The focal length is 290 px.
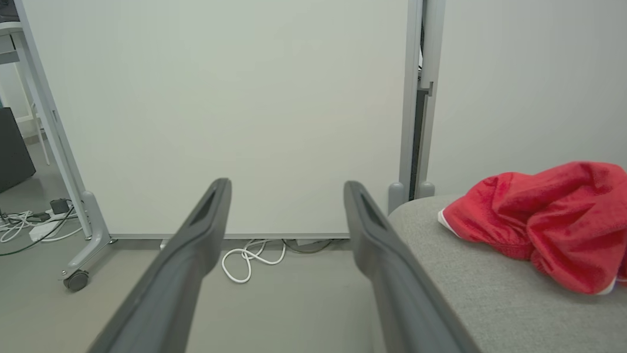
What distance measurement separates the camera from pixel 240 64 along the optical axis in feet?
2.272

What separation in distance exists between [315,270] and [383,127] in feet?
1.487

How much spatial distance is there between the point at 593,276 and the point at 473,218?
0.118m

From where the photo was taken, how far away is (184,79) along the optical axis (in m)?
0.713

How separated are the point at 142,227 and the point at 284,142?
57.5cm

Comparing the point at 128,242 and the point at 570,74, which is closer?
the point at 570,74

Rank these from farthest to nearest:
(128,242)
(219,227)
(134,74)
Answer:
(128,242) → (134,74) → (219,227)

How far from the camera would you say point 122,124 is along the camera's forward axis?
76.8 cm

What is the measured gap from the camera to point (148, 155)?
0.804 metres

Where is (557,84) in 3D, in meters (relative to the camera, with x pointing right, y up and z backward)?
(0.558, 0.210, -0.676)

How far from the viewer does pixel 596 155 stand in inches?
29.02

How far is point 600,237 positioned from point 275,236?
2.477 ft

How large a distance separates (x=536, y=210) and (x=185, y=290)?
0.360m

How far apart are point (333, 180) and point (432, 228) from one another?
0.415 metres

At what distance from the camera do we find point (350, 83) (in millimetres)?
702

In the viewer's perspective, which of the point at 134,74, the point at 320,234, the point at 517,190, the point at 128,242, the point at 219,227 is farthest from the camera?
the point at 128,242

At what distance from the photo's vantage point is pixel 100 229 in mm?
900

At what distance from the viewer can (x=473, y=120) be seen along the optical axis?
2.373ft

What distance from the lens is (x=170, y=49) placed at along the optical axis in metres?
0.684

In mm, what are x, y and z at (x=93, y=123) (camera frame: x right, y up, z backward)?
(-639, 153, -770)

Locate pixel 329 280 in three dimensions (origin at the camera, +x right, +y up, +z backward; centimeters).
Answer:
(4.4, -29.4, -81.6)

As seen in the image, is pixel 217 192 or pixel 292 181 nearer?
pixel 217 192

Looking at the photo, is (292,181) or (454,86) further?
(292,181)
